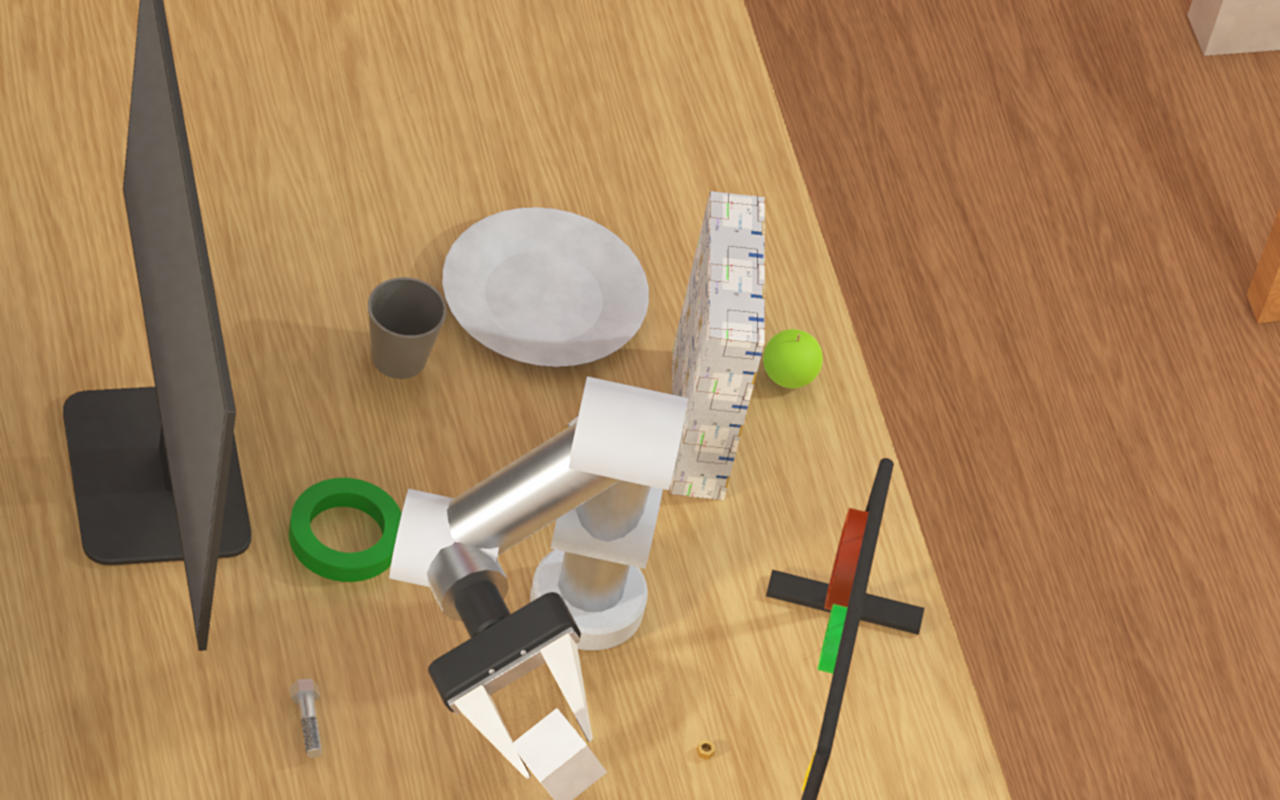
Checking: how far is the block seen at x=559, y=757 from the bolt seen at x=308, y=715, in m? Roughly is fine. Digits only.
0.4

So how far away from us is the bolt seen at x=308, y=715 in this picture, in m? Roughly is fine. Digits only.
4.5

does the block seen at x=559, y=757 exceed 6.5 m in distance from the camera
Nope

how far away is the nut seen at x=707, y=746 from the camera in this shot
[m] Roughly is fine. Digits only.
4.6

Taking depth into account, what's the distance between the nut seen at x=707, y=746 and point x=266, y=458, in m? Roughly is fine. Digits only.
0.6

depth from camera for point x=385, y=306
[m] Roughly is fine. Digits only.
4.8

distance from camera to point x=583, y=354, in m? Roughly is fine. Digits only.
4.9

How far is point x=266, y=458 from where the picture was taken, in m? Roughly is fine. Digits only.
4.7

